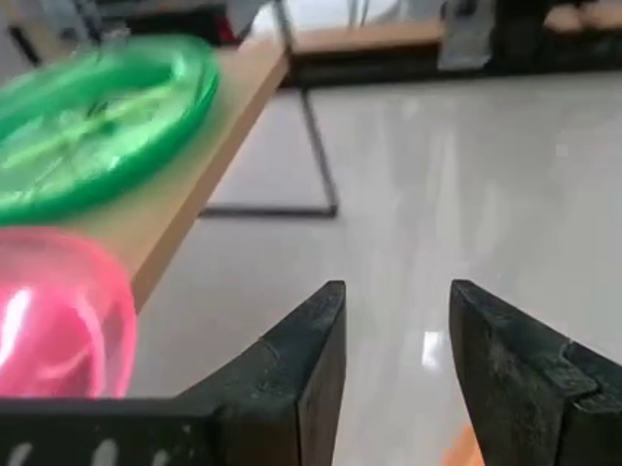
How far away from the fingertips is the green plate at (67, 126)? 8.8 inches
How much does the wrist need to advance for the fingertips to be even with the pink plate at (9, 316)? 1.9 inches
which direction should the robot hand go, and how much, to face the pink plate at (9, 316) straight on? left: 5.3 inches and down: 1.3 inches
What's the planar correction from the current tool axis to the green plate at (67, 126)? left: 6.4 inches and up: 0.8 inches
